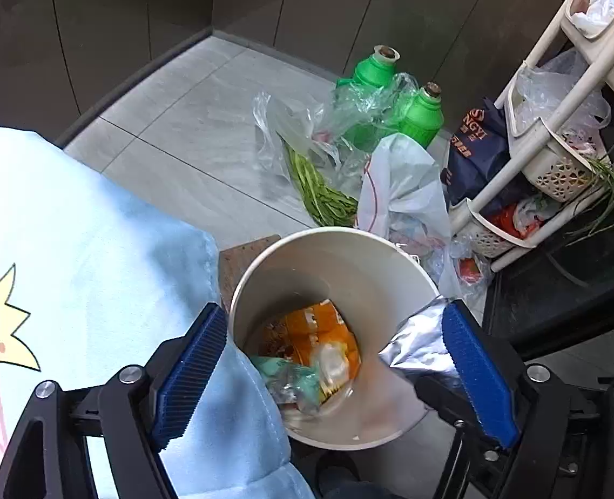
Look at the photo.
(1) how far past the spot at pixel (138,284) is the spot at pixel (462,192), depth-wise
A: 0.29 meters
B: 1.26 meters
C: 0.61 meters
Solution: C
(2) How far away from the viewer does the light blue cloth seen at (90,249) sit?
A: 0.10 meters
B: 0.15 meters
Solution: B
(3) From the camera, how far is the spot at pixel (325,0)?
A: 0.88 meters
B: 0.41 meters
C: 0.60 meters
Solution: A
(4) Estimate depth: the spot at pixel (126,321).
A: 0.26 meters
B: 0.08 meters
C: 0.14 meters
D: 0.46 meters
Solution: C
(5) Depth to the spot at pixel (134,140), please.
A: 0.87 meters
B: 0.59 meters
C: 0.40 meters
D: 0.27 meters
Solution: A
